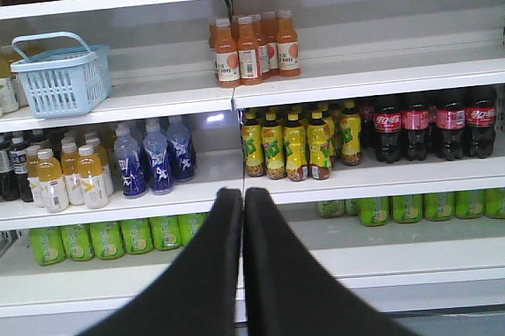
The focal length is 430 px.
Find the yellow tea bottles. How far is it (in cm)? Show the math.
Pixel: (296, 145)
Endpoints: (283, 145), (306, 143)
Apparent size = √((306 − 283)² + (145 − 143)²) = 23 px
True size ≈ 6.6 cm
Depth = focal length × true size / apparent size = 430 × 6.6 / 23 = 123.4 cm
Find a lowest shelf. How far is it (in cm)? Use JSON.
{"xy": [383, 250], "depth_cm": 132.8}
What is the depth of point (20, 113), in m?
1.09
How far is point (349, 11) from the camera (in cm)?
141.0
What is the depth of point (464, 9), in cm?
138.6
